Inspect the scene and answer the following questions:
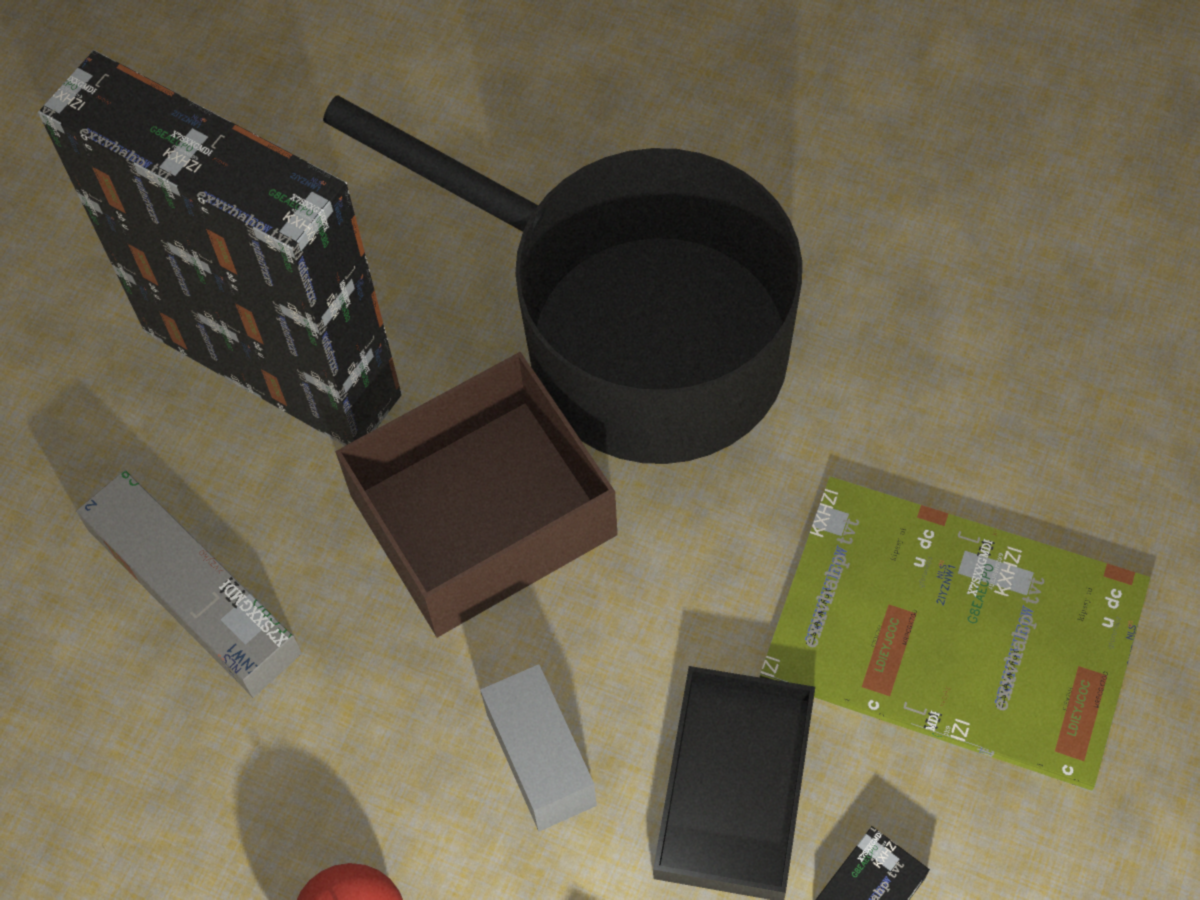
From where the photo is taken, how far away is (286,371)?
4.467 feet

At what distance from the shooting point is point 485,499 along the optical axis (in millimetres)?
1399

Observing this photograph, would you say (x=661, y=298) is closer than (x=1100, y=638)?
No

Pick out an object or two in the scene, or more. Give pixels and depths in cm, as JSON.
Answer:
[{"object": "tray", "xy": [735, 784], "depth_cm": 130.0}, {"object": "book", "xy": [959, 631], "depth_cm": 133.7}]

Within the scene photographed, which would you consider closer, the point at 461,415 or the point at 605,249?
the point at 461,415

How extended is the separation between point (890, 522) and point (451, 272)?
0.39m

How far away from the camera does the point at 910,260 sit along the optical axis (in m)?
1.48

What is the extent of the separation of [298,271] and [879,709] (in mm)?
486

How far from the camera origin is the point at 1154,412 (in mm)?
1417

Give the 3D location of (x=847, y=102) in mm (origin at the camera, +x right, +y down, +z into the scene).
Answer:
(197, -277, 1548)

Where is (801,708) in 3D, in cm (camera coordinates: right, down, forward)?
(13.7, 17.6, 132.2)

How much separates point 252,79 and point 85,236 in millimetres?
190

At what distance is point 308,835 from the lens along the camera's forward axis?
4.255ft

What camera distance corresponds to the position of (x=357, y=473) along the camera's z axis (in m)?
1.38

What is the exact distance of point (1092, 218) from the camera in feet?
4.90

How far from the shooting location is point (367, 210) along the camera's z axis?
1.52 m

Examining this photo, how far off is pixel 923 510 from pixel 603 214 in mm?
323

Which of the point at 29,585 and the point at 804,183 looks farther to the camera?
the point at 804,183
